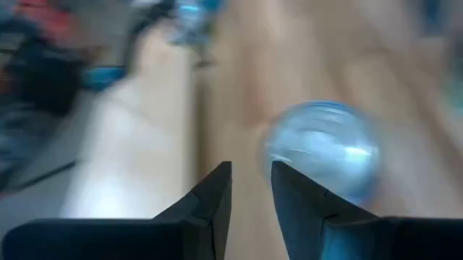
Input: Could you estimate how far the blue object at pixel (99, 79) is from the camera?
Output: 45.5 centimeters.
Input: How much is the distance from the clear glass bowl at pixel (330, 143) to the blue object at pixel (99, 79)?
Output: Just about 44.2 centimeters.
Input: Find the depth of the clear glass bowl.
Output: It's roughly 20.4 centimeters from the lens.
